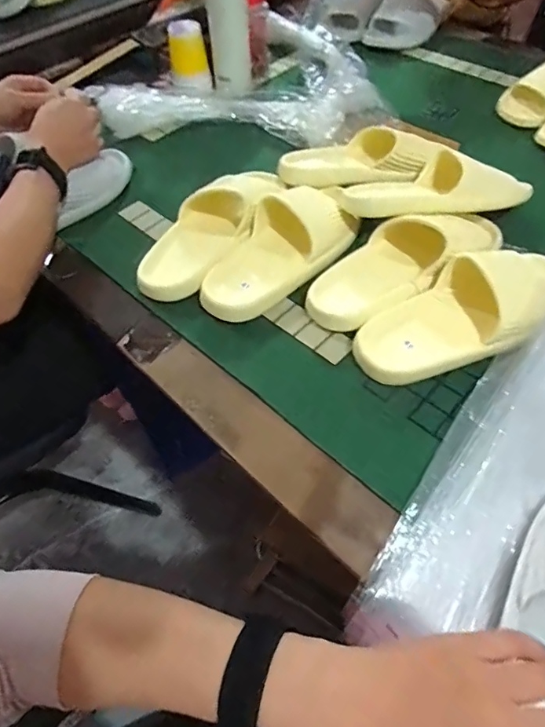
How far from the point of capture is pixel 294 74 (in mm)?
929

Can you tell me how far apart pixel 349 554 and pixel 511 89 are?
75.4 centimetres

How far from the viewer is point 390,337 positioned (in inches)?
20.67

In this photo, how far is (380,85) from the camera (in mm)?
827

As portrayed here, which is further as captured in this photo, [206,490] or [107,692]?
[206,490]

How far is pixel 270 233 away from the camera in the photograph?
618 mm

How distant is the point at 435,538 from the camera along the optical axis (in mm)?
409

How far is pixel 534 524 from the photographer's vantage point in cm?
41.3

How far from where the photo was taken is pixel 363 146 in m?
0.695

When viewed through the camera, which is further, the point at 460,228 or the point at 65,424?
the point at 65,424

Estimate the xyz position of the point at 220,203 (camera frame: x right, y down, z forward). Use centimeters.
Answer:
(-6.5, -19.9, 61.7)

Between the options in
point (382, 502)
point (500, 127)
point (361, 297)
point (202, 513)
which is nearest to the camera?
point (382, 502)

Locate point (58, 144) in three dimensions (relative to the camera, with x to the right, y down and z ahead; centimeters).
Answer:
(-27.2, -27.8, 62.9)

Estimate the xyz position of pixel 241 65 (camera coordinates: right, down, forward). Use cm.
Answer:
(-5.2, -49.8, 83.0)

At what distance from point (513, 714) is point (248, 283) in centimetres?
45.9

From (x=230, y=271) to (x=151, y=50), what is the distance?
56.6 cm

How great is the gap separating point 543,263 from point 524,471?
0.813 ft

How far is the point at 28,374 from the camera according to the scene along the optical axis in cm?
70.1

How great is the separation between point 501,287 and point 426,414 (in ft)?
0.522

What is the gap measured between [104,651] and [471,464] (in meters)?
0.323

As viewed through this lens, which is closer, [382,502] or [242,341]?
[382,502]

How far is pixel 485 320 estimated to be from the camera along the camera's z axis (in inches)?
20.10

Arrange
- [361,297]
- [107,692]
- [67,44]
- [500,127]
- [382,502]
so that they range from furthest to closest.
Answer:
[67,44] > [500,127] > [361,297] > [382,502] > [107,692]
